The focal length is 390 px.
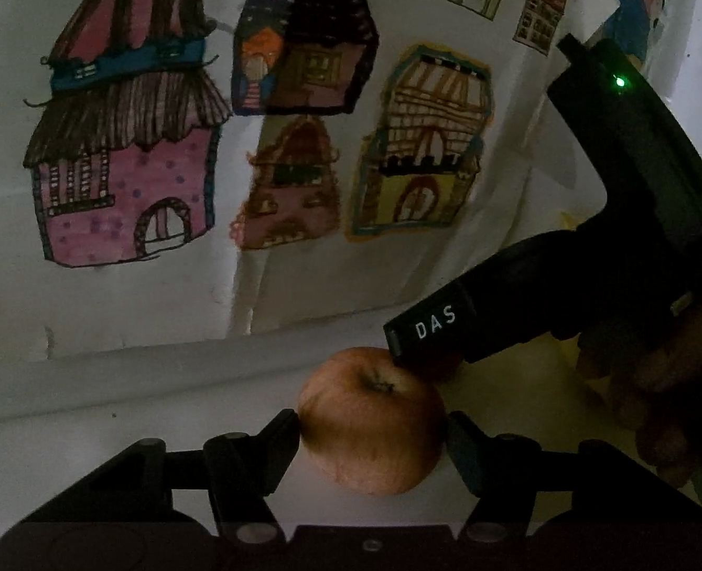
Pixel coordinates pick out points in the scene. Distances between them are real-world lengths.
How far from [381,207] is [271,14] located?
0.348 ft

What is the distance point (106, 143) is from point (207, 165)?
41 millimetres

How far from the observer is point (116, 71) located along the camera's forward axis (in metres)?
0.103

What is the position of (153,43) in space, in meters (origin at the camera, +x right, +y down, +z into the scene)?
(-0.069, -0.086, 0.105)

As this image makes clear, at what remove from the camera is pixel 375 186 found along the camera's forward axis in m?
0.182

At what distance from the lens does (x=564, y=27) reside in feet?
0.593

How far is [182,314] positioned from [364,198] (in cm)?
9.8

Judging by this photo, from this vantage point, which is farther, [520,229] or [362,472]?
[520,229]

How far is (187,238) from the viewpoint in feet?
0.486

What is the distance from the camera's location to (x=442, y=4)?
0.477ft

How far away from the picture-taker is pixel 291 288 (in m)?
0.188

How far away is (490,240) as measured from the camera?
26.1 centimetres

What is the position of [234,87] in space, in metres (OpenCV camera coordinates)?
(-0.043, -0.073, 0.127)

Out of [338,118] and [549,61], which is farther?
[549,61]

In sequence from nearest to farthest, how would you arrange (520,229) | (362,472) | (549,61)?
(362,472)
(549,61)
(520,229)

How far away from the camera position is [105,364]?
0.155m

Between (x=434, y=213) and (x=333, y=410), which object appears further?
(x=434, y=213)

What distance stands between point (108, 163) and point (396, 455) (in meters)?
0.153

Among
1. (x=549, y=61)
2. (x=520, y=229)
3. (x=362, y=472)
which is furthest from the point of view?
(x=520, y=229)

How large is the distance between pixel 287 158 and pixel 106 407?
0.146 m

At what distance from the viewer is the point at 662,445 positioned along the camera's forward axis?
95 mm

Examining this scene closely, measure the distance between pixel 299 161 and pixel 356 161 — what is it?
0.028 m

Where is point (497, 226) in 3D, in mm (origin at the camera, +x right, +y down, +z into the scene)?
(99, -42, 254)
